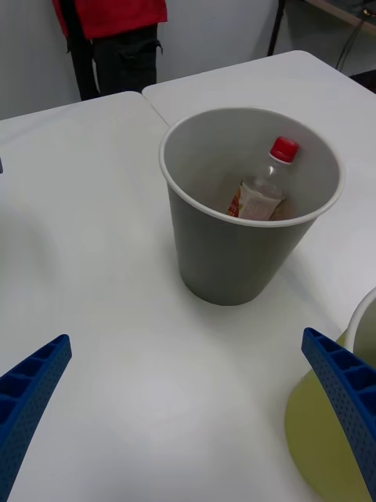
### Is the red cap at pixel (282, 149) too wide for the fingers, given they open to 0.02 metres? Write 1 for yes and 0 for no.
1

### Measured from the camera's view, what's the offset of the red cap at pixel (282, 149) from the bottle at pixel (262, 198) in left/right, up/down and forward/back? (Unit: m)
right: 0.022, up: 0.058, back: 0.017

